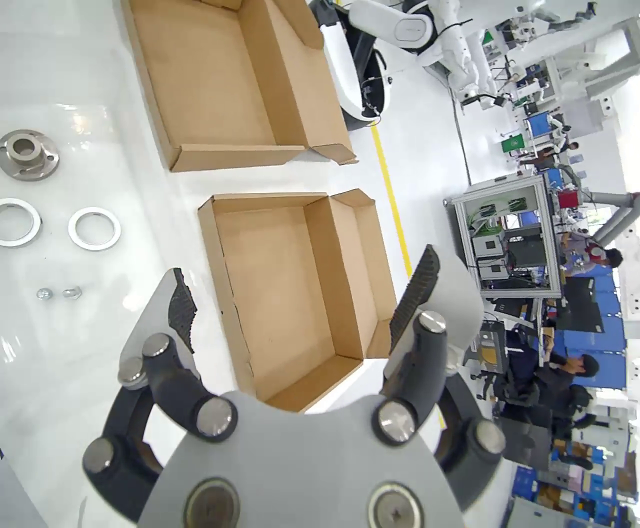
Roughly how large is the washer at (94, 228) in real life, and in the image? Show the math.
Real size ≈ 5.1 cm
Endpoints: (94, 207), (94, 251)
Size in pixels = 251 - 207 = 44 px
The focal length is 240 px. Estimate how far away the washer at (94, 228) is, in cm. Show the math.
Depth = focal length · real size / size in pixels = 240 · 5.1 / 44 = 27.8 cm
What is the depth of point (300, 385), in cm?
40.2
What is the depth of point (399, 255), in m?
2.026
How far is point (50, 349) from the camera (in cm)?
23.9
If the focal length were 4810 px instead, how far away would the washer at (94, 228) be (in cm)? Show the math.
Depth = focal length · real size / size in pixels = 4810 · 5.1 / 44 = 557.5 cm
